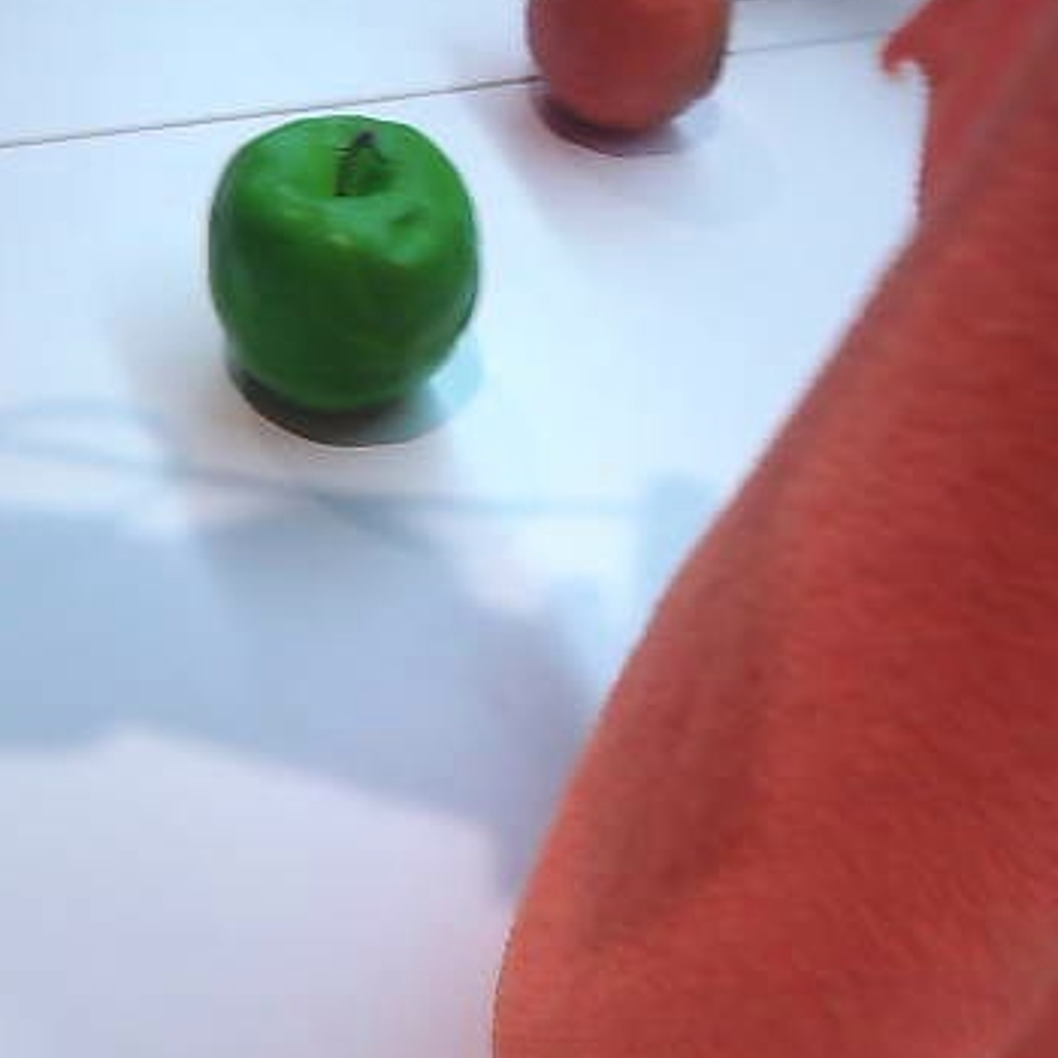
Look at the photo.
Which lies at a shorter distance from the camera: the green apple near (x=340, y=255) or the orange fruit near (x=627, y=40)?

the green apple

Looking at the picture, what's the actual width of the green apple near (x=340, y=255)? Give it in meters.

about 0.076 m

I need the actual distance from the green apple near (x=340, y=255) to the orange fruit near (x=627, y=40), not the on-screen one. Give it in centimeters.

about 18.0 cm

